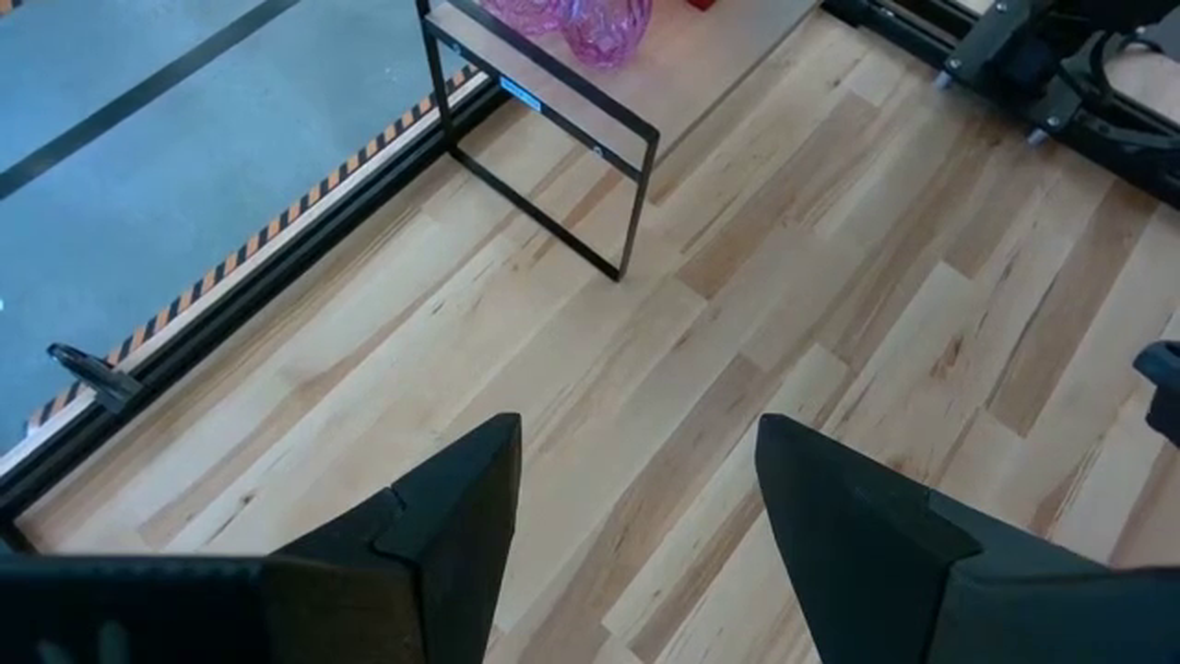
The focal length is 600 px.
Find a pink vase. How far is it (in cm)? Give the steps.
Location: (603, 28)
Endpoints: (565, 34), (642, 34)
Size in pixels = 642 - 565 = 77 px
Actual size ~ 5.1 cm
Distance = focal length * actual size / size in pixels = 600 * 5.1 / 77 = 39.7 cm
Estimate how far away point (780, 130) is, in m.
0.581
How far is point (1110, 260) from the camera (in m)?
0.544
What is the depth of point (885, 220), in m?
0.549
